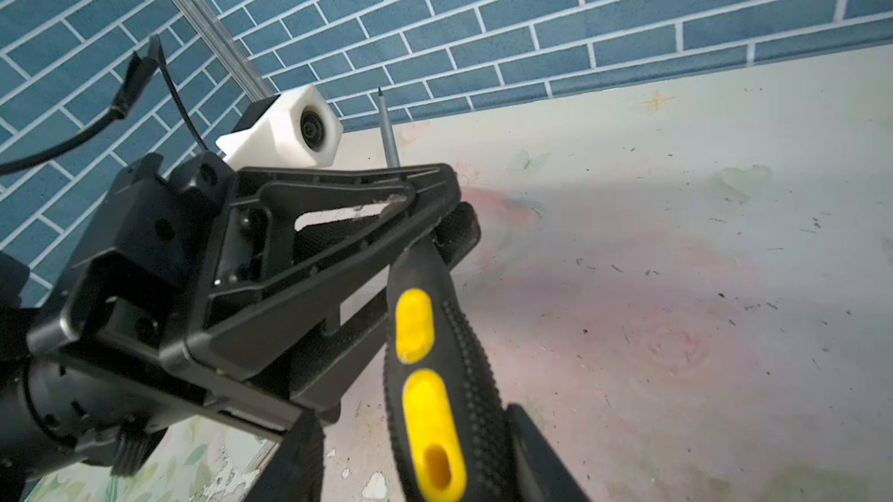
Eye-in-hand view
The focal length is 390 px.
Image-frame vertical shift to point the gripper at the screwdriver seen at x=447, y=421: up
